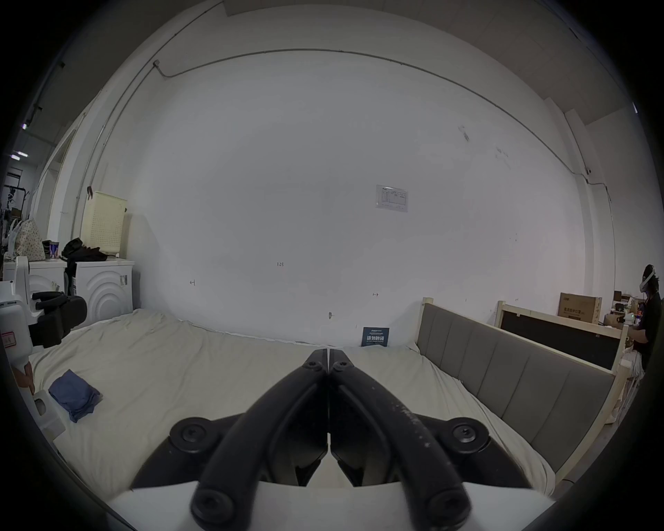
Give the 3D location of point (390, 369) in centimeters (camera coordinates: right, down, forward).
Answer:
(27.8, 49.5, 82.9)

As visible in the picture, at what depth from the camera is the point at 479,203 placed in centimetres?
125.6

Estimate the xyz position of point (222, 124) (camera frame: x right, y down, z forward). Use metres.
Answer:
(-0.858, -1.102, 1.114)

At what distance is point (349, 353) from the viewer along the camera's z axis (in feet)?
3.430

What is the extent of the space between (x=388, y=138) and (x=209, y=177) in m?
1.310

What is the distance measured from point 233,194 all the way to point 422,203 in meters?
1.277

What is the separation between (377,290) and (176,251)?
4.667 feet

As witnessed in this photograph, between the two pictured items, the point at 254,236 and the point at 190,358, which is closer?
the point at 190,358

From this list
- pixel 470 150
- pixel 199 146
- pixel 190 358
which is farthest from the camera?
pixel 470 150

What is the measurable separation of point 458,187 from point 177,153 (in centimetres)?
226.3

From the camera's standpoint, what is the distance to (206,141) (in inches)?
43.70

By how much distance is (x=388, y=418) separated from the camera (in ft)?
0.163

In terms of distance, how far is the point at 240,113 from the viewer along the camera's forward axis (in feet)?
3.678

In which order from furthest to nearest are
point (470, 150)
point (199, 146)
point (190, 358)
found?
1. point (470, 150)
2. point (199, 146)
3. point (190, 358)

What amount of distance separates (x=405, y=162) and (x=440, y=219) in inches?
18.79

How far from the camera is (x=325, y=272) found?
46.60 inches

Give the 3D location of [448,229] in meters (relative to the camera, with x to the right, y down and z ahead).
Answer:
(0.829, -0.262, 1.234)

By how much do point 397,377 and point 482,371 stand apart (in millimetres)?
370

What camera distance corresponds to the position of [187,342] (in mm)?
782

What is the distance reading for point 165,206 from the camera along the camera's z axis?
1104mm

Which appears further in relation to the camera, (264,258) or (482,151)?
(482,151)

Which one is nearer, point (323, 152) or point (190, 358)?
point (190, 358)

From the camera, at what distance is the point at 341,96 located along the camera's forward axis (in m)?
1.178
